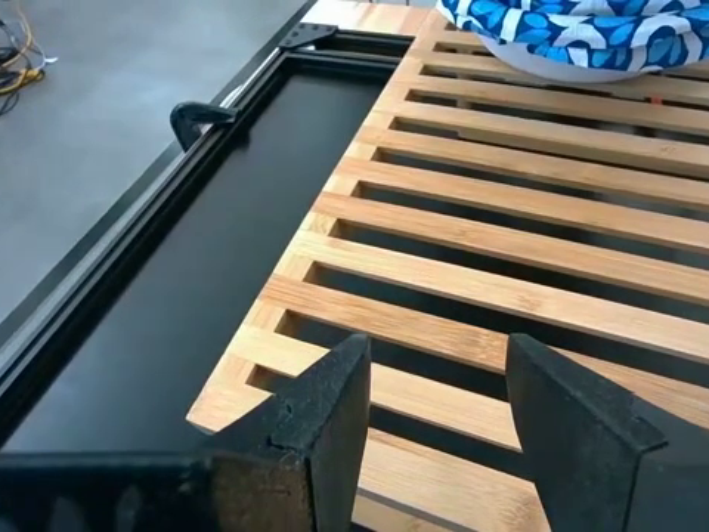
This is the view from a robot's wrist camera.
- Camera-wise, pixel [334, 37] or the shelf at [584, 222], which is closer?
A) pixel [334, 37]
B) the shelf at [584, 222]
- B
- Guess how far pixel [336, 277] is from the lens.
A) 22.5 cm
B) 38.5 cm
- A
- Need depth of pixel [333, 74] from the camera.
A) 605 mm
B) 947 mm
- A
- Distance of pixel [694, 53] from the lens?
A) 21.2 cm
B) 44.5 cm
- A
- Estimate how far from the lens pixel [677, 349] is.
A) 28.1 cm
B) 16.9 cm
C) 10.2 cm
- B
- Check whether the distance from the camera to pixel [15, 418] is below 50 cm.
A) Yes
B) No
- A
